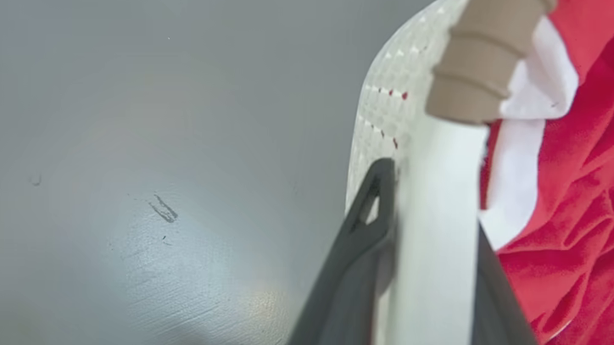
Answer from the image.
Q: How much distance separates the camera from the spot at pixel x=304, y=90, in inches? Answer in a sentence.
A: From the viewpoint of this photo, the spot at pixel x=304, y=90 is 8 inches away.
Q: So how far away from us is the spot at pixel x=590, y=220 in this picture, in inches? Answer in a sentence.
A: The spot at pixel x=590, y=220 lies at roughly 5 inches from the camera.
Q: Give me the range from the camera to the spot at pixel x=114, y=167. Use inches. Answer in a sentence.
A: Measured from the camera, the spot at pixel x=114, y=167 is 8 inches away.
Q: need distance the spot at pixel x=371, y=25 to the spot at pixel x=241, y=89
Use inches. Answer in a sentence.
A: The spot at pixel x=371, y=25 and the spot at pixel x=241, y=89 sit about 3 inches from each other.
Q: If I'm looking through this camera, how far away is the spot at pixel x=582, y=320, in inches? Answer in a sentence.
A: In camera coordinates, the spot at pixel x=582, y=320 has a depth of 7 inches.
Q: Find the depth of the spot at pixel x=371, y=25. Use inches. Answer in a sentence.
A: From the lens, the spot at pixel x=371, y=25 is about 8 inches away.
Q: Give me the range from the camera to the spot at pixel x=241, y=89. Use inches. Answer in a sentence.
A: From the viewpoint of this photo, the spot at pixel x=241, y=89 is 8 inches away.
